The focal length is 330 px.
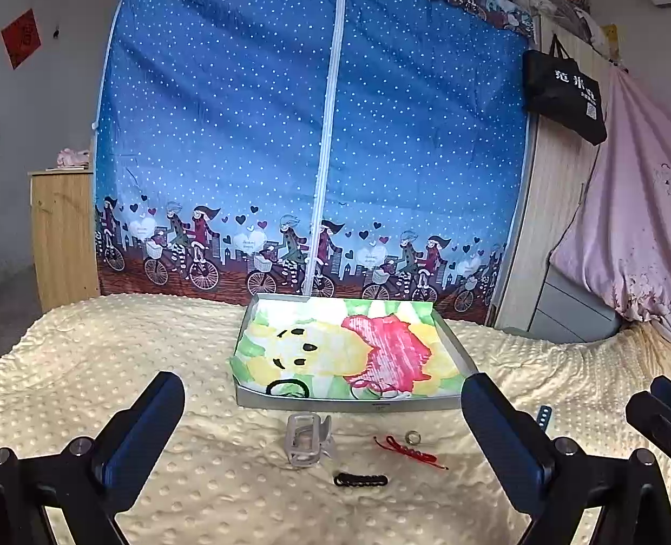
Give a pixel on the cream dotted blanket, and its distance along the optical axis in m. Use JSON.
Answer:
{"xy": [221, 526], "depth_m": 0.214}

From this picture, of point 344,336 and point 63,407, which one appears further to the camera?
point 344,336

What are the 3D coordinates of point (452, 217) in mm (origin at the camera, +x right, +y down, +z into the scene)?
(393, -184, 1065)

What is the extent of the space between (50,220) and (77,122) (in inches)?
55.66

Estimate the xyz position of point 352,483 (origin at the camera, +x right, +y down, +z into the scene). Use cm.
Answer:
(2.0, 21.8, 29.7)

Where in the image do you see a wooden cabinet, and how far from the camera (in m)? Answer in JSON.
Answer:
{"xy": [61, 234], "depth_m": 1.058}

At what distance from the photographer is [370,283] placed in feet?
3.56

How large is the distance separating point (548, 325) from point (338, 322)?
115.5 centimetres

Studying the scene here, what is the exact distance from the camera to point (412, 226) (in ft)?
3.46

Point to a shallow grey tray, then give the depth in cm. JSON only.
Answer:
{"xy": [345, 405], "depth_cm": 38.9}

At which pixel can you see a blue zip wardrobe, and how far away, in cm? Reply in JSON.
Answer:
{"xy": [318, 120], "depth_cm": 93.6}

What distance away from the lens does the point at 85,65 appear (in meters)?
1.65

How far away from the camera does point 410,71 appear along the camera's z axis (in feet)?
2.98

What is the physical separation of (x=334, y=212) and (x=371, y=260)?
0.19 metres

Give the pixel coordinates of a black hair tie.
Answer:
[288, 387]

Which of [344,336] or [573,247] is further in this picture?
[573,247]

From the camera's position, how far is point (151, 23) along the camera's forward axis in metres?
0.76

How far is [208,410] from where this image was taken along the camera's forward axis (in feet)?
1.18

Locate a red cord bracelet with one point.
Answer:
(410, 453)

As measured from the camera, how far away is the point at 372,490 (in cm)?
29.3

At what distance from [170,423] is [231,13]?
115.5 cm

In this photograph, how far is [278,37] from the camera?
83.4cm

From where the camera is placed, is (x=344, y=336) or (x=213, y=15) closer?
(x=344, y=336)
